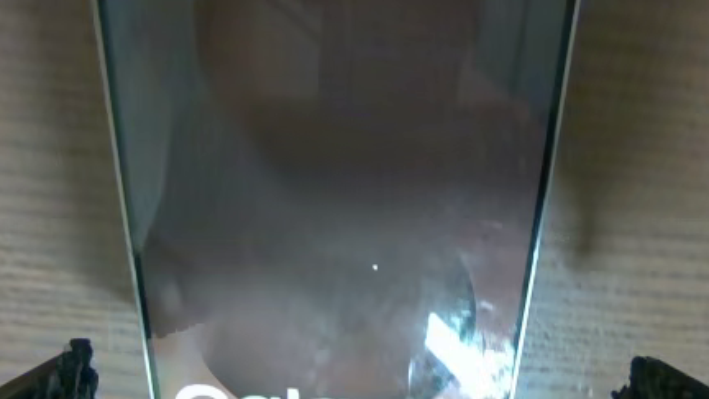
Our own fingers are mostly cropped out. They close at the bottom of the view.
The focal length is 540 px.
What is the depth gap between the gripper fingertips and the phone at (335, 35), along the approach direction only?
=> 19 mm
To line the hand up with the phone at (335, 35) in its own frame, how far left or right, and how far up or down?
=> left: 5 mm / up: 58 mm
